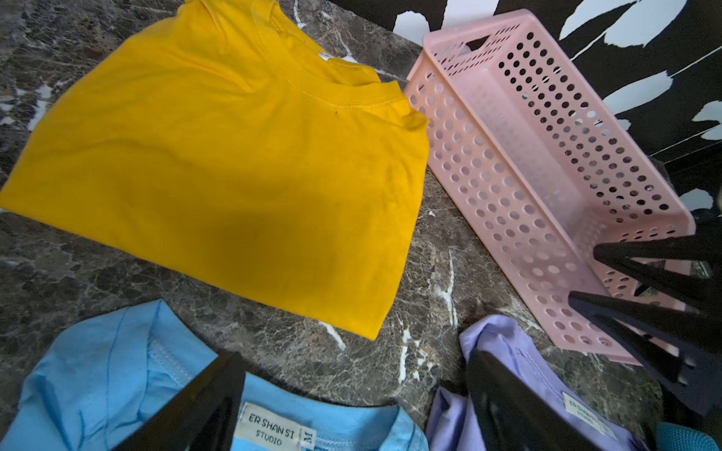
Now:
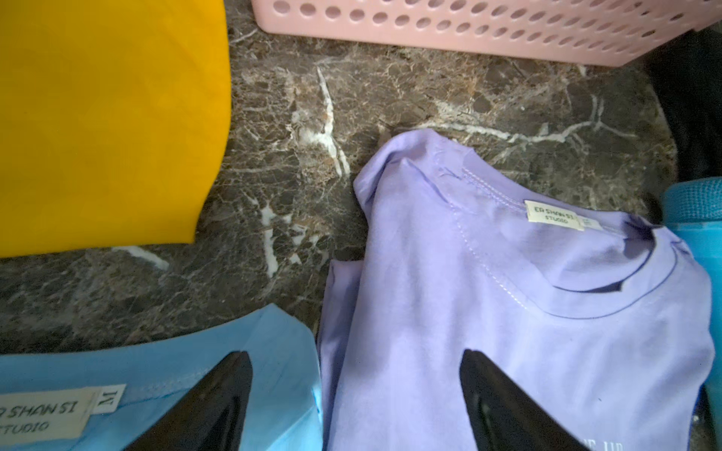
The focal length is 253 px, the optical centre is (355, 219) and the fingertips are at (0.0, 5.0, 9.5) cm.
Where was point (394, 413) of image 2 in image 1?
out of view
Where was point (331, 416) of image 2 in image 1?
out of view
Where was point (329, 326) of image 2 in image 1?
[440, 442]
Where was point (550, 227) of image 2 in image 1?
[581, 422]
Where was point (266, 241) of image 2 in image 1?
[402, 355]
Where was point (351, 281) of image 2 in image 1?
[460, 412]
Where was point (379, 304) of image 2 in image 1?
[481, 443]
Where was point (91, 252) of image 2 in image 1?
[307, 320]
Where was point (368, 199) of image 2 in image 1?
[470, 351]
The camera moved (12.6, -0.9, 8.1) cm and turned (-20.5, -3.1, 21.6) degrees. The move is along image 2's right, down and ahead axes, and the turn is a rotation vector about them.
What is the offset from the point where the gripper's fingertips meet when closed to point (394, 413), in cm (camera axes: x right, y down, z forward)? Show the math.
In image 1: out of view, so can't triangulate
Estimated depth ≈ 12.1 cm
Right of the camera ≈ 1.9 cm
Down from the camera ≈ 8.7 cm
Offset = (right, down, depth) - fingertips = (1.9, 8.7, 12.1) - (0.0, 5.0, 9.5) = (1.9, 3.7, 2.6) cm
Between the fingers? no
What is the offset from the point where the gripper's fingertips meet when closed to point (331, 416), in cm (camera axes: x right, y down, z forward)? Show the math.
In image 1: out of view, so can't triangulate
Estimated depth ≈ 12.1 cm
Right of the camera ≈ -1.1 cm
Down from the camera ≈ 8.8 cm
Offset = (right, down, depth) - fingertips = (-1.1, 8.8, 12.1) - (0.0, 5.0, 9.5) = (-1.1, 3.8, 2.6) cm
Between the fingers? no
